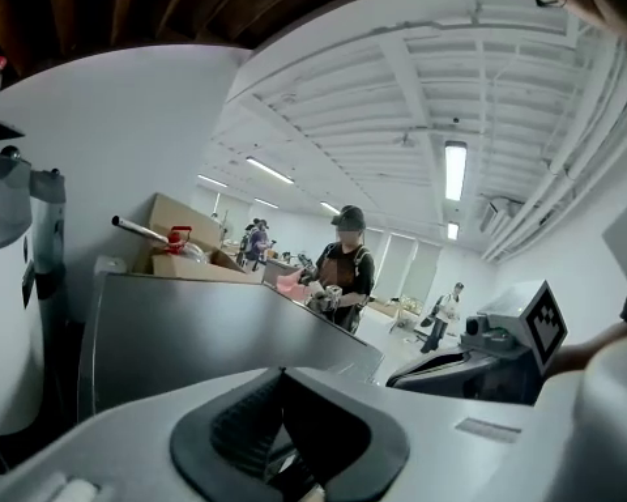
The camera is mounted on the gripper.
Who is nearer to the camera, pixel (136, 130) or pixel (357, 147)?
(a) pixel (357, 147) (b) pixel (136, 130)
b
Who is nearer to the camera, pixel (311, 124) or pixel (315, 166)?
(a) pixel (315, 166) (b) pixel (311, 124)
b
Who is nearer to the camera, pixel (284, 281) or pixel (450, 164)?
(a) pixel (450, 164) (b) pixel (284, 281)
a
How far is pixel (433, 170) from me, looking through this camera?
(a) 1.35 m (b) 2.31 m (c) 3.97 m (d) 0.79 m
b
